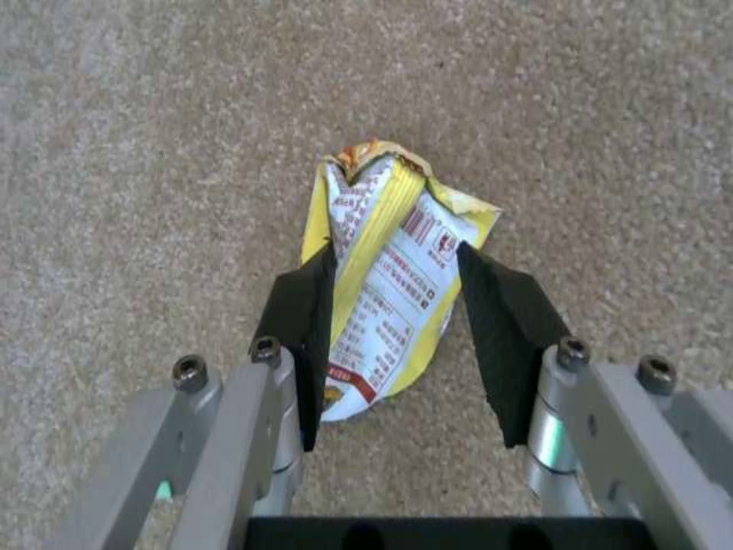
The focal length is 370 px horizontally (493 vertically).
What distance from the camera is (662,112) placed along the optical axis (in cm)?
13.2

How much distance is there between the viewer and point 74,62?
223 millimetres

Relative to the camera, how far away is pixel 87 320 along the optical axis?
0.207m

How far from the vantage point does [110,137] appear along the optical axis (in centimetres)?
21.1

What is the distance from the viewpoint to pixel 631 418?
0.062 m

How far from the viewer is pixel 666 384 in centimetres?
7.4

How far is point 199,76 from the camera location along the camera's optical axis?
0.647 feet

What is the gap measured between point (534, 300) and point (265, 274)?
0.407 ft

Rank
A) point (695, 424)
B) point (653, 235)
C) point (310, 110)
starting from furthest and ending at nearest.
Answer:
point (310, 110) > point (653, 235) > point (695, 424)

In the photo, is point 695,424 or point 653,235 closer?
point 695,424

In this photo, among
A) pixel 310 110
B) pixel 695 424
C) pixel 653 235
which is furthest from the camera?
pixel 310 110

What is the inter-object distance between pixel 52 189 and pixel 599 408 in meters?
0.284

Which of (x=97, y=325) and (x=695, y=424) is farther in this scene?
(x=97, y=325)

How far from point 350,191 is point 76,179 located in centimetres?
18.5

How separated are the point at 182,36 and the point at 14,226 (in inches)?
5.55

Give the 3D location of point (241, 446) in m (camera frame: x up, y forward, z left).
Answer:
(-0.021, 0.061, 0.021)

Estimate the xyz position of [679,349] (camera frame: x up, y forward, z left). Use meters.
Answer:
(-0.019, 0.126, -0.106)

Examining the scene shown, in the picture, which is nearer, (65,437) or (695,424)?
(695,424)

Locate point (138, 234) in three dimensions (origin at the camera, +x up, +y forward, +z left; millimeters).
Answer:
(16, 201, 125)

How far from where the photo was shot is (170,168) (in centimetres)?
19.8

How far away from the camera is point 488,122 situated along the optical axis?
0.497 feet

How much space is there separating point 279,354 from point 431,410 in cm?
8.7

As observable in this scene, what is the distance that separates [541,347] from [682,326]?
0.081 metres
